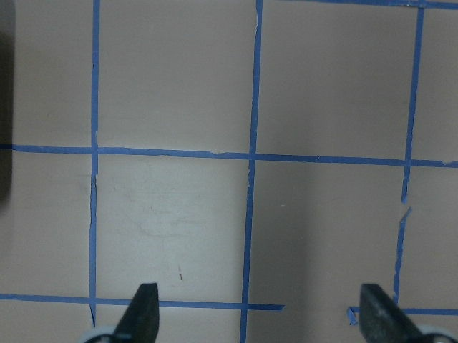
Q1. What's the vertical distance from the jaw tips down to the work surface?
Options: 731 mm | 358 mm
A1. 358 mm

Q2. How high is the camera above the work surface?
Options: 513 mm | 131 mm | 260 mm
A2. 513 mm

